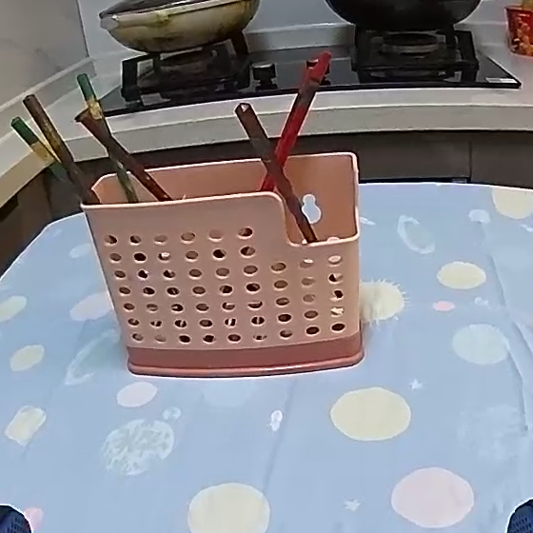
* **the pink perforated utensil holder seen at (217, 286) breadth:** 17.7 cm
